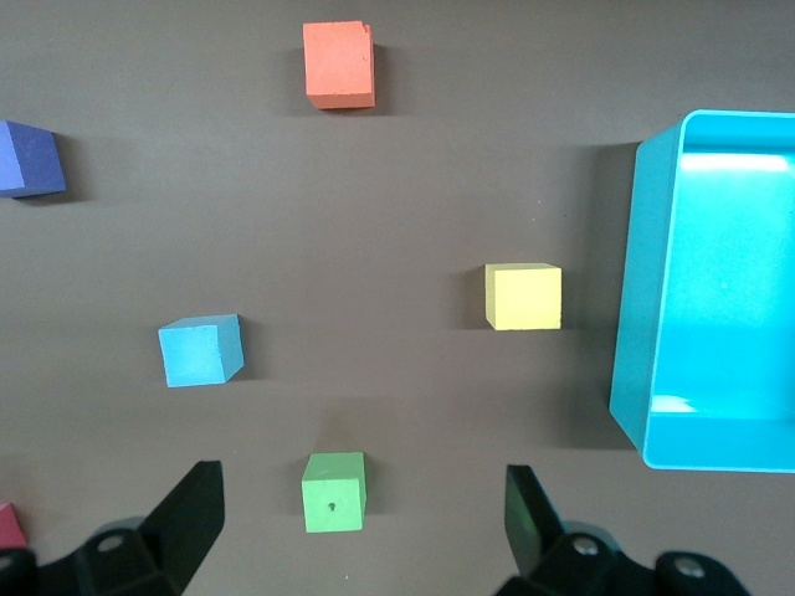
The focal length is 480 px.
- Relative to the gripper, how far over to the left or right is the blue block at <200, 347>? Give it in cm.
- 18.5 centimetres left
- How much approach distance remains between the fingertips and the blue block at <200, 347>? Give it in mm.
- roughly 314 millimetres
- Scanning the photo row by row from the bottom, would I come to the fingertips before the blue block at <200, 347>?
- yes
